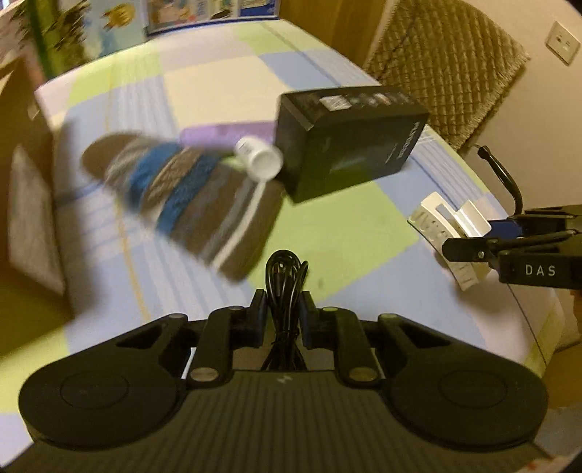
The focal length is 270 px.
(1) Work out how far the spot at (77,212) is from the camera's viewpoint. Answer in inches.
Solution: 7.3
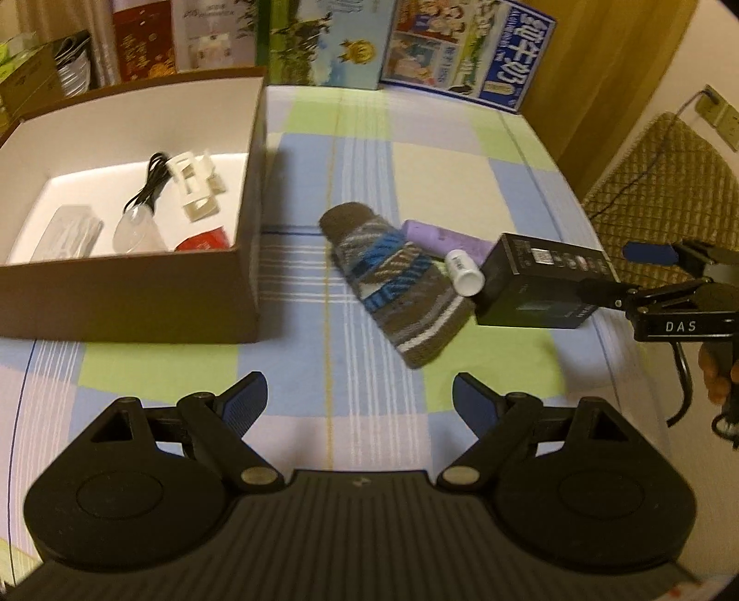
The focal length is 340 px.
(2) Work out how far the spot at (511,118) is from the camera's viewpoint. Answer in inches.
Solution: 21.9
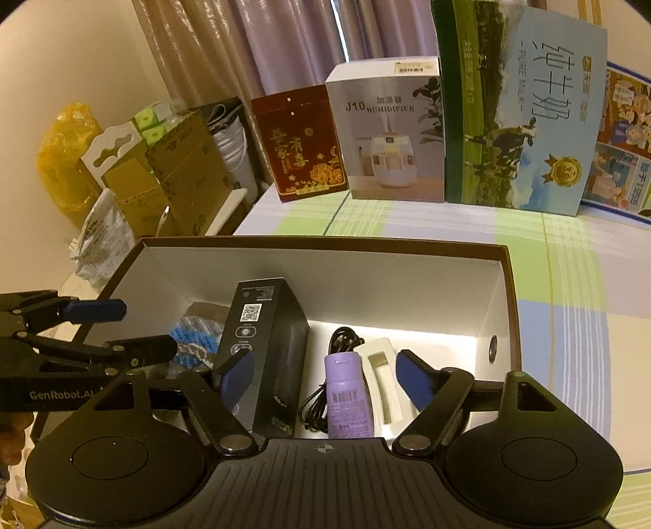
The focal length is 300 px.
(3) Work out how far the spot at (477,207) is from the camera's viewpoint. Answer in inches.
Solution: 14.6
